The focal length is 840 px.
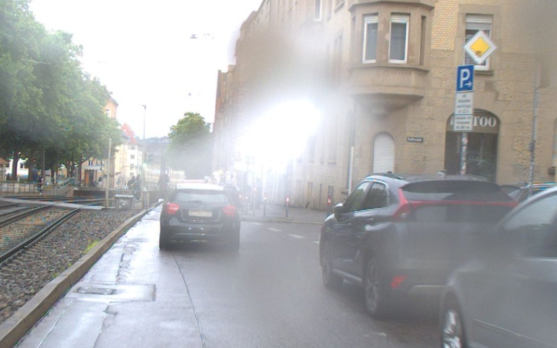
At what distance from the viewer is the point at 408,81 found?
31.1 metres

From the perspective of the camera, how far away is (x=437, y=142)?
31.7 meters

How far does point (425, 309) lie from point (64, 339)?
3976 millimetres

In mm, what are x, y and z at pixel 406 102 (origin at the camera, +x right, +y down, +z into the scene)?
(4690, -2501, 31473)

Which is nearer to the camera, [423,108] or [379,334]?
[379,334]

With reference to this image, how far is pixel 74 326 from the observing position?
27.7 ft

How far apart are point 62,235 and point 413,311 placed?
47.7 ft

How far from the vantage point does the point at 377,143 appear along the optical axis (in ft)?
108

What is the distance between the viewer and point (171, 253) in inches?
674

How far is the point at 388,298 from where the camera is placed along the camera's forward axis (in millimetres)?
9493

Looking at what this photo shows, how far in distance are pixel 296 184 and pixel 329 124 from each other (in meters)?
10.7

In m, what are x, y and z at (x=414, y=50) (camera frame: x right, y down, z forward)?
(4.90, -4.27, 31.06)

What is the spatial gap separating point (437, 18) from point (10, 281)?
23308 millimetres

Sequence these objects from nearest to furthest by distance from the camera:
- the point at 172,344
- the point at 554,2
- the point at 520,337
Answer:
the point at 520,337
the point at 172,344
the point at 554,2

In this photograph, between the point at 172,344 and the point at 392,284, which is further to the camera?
the point at 392,284

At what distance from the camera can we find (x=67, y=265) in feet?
43.6

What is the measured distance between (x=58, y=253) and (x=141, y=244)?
326 cm

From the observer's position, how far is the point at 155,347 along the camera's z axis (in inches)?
298

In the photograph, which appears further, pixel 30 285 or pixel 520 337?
pixel 30 285

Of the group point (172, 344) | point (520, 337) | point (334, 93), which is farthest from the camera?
point (334, 93)

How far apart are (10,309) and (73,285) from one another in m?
2.53

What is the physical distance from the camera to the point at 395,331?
9065 mm

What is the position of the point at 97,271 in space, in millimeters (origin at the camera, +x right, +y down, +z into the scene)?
(-2917, 1494, 13408)
